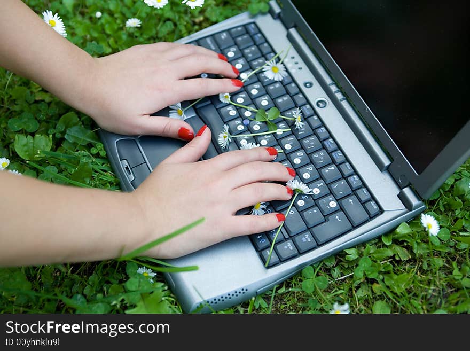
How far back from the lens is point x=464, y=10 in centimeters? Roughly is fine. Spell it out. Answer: Sixty-four centimetres
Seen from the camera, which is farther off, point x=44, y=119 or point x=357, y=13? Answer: Point x=44, y=119
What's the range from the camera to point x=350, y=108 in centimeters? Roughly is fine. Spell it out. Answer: Eighty centimetres
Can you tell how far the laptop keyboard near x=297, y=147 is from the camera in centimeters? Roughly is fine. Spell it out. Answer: Seventy-nine centimetres
